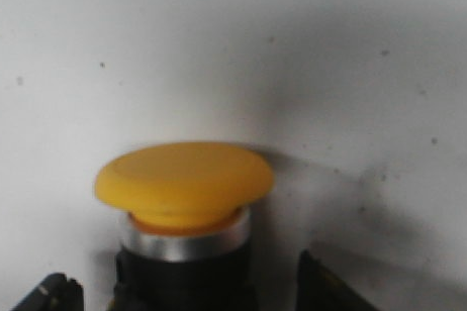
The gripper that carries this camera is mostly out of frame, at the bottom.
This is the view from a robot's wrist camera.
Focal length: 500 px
shift to point the gripper at the button at (186, 244) (mm; positive means left and down):
1, -22
lens-to-button at (186, 244) distance (mm):
100
